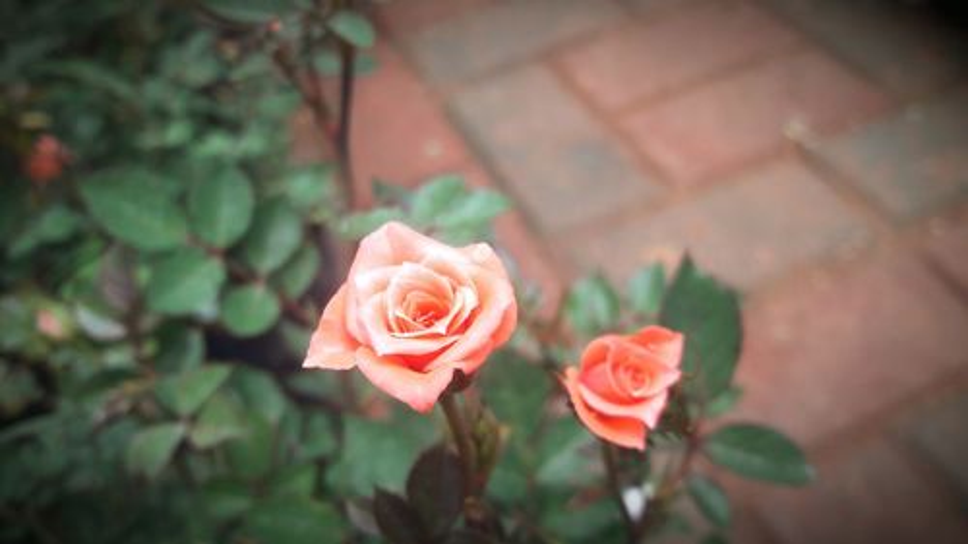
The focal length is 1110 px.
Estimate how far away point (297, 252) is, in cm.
48.8
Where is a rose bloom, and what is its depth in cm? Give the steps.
Position in the image: (415, 314)
Opposite edges: (302, 364), (510, 283)
Size in pixels = √((510 − 302)² + (364 − 283)²) = 223 px
Physical size ≈ 6.0 cm
Depth = focal length × physical size ÷ size in pixels = 1110 × 6.0 ÷ 223 = 29.9 cm
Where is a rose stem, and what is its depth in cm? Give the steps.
Position in the image: (461, 440)
Opposite edges: (448, 393), (475, 490)
Size in pixels = √((475 − 448)² + (490 − 393)²) = 101 px
Physical size ≈ 3.1 cm
Depth = focal length × physical size ÷ size in pixels = 1110 × 3.1 ÷ 101 = 34.1 cm
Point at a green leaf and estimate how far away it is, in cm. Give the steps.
Position in the image: (705, 328)
Opposite edges: (688, 258), (719, 393)
Size in pixels = √((719 − 688)² + (393 − 258)²) = 139 px
Physical size ≈ 5.0 cm
Depth = focal length × physical size ÷ size in pixels = 1110 × 5.0 ÷ 139 = 39.9 cm
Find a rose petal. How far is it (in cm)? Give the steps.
Position in the image: (397, 248)
Opposite edges: (357, 252), (457, 250)
Size in pixels = √((457 − 357)² + (252 − 250)²) = 100 px
Physical size ≈ 2.9 cm
Depth = focal length × physical size ÷ size in pixels = 1110 × 2.9 ÷ 100 = 32.2 cm
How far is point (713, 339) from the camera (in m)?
0.40
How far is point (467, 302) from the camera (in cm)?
29.5
